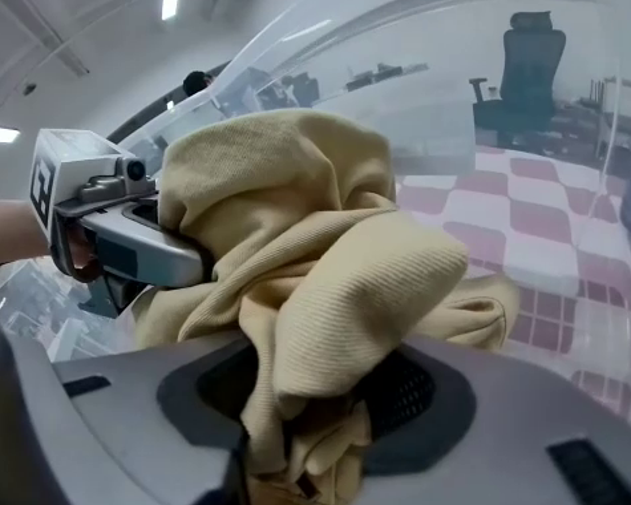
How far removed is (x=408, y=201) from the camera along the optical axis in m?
0.310

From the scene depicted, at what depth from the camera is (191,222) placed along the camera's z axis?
105 mm

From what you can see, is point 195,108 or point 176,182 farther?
point 195,108

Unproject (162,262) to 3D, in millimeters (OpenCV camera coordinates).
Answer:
(-81, 7, 93)

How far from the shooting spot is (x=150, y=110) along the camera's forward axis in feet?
8.402

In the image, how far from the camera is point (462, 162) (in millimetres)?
136

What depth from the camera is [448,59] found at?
8.6cm

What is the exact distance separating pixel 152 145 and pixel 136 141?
0.086 ft

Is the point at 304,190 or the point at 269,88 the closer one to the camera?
the point at 304,190

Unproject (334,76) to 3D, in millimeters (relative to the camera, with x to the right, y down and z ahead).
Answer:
(18, -164, 147)

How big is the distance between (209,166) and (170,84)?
4478 mm

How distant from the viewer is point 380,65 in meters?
0.117

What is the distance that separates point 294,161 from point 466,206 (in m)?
0.283

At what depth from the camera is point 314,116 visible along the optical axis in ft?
0.310

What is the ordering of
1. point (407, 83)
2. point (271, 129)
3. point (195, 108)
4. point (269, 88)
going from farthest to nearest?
point (195, 108)
point (269, 88)
point (407, 83)
point (271, 129)

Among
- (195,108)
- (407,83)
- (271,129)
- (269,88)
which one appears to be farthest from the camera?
(195,108)

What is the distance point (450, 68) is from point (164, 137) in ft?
1.215

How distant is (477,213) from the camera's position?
0.772ft

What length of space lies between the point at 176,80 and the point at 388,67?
14.730 ft

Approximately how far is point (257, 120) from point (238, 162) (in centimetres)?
2.5

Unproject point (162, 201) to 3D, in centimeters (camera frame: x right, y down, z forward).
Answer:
(-9.0, -2.8, 9.9)

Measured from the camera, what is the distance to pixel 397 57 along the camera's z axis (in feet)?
0.345

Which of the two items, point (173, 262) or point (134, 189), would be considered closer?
point (173, 262)
